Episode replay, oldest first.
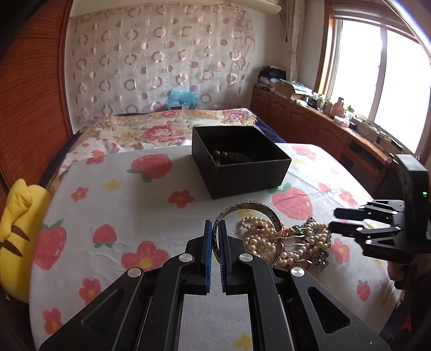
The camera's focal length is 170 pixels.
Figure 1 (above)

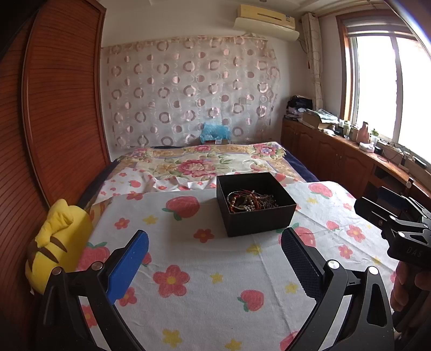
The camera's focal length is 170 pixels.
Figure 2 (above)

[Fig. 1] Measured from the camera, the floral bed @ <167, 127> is 1.09m away.
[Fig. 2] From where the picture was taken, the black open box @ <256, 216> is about 0.26m away.
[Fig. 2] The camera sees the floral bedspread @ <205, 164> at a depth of 1.21m.
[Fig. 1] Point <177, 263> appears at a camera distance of 0.07m.
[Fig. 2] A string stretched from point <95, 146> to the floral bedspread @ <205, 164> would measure 0.84m.
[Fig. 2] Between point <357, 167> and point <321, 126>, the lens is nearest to point <357, 167>.
